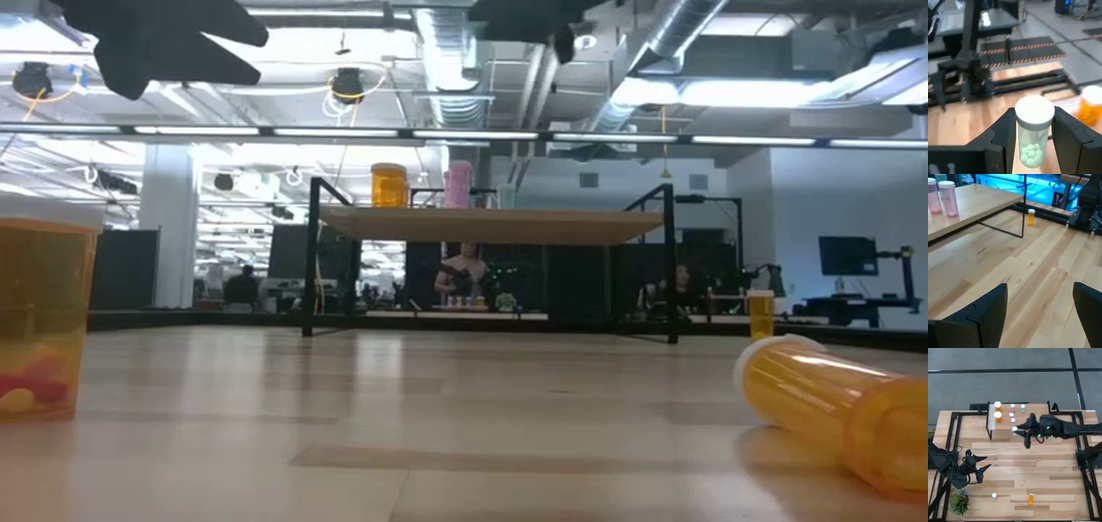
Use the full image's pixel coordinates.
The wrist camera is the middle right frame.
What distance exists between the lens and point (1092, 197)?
551mm

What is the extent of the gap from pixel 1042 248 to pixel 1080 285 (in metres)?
0.429

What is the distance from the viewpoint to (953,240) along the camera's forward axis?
532 millimetres

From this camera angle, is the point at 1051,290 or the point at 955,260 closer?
the point at 1051,290

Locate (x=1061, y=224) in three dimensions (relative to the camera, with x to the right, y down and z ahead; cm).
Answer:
(20.4, -15.7, 67.2)

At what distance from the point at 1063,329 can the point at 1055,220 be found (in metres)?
0.509

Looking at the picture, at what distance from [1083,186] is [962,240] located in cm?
47.9

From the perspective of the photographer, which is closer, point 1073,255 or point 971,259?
point 971,259

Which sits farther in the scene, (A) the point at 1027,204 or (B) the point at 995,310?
(A) the point at 1027,204

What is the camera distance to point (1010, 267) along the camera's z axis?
432 mm

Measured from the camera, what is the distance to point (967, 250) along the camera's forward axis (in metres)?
0.492

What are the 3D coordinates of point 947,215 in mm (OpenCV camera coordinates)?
(-135, -90, 325)

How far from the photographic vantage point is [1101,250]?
1.720 feet

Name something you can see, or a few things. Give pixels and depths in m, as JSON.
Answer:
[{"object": "small orange bottle", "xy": [1031, 216], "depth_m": 0.629}]

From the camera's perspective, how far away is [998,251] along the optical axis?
49.4 cm

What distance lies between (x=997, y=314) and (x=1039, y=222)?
0.638 m

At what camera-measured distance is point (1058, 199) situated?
2.476m

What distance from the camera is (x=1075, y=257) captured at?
486 mm
